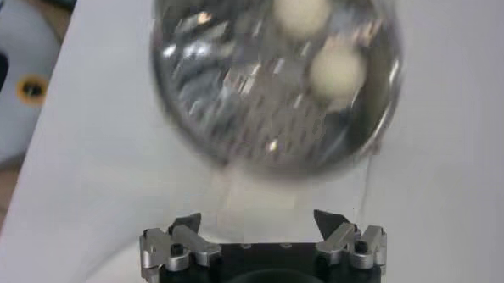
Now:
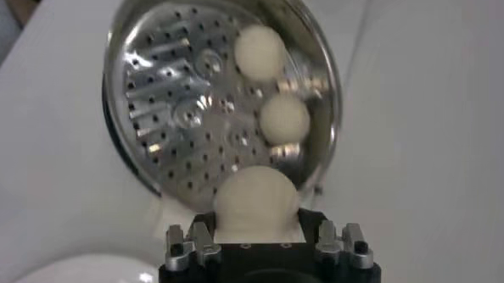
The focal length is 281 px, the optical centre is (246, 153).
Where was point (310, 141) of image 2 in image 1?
[366, 93]
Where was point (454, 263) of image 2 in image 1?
out of view
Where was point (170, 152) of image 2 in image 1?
[226, 123]
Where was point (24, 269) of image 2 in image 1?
[106, 252]
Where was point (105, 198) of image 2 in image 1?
[166, 180]
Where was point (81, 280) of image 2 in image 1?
hidden
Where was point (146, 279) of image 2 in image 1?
hidden
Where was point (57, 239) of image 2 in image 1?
[129, 223]
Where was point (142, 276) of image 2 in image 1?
hidden
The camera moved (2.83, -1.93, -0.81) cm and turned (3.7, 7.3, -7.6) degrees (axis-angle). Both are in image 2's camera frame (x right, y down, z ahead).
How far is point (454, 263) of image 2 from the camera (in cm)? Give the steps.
In image 1: out of view, so can't triangulate
Estimated depth ≈ 39.4 cm
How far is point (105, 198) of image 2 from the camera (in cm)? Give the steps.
In image 1: (166, 180)
Lens distortion: small
Without the rotation = (166, 180) rotated by (-3.7, -7.3, 7.6) degrees = (121, 186)
Disparity in x = 121 - 105 = 16 px
Pixels from centre = 121 - 246 = -125 px
Depth = (focal length * move right - pixels from centre * move ahead) / disparity = (281 * 2.83 - (-125) * (-0.81)) / 16 = (795.23 - 101.25) / 16 = 693.98 / 16 = 43.4 cm
